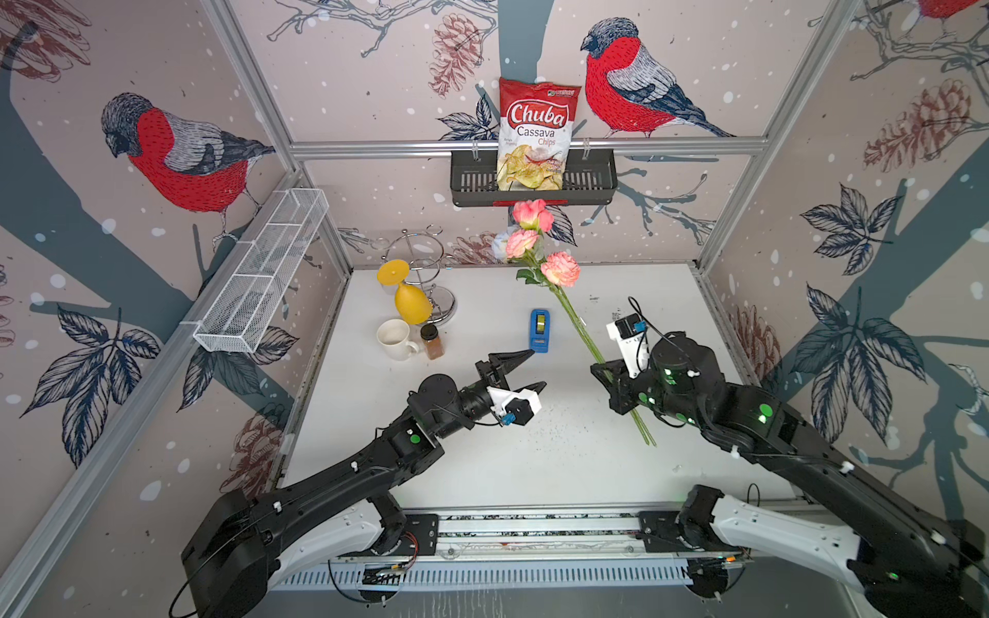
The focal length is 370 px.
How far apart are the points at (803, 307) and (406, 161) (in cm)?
102.6
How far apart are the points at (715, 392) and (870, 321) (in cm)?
46.1
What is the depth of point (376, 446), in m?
0.550
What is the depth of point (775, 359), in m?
0.944
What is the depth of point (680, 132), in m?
0.949
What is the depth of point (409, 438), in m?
0.576
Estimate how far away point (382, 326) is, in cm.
96.3
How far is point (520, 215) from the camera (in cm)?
77.0
